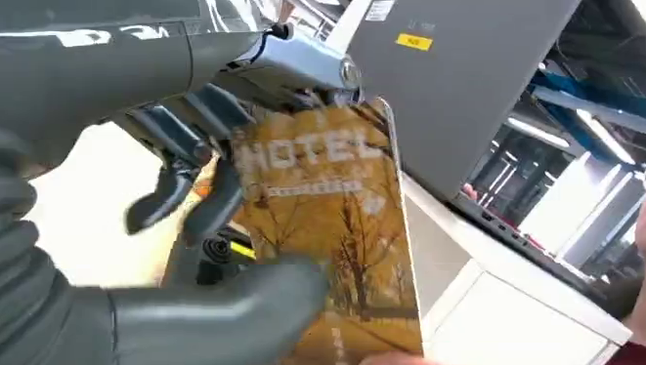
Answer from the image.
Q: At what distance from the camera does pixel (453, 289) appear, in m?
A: 0.260
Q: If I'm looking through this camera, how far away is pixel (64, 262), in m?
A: 0.385
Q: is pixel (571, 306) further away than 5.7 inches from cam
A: Yes
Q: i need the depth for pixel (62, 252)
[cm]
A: 39.2
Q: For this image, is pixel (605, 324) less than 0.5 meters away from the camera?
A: Yes
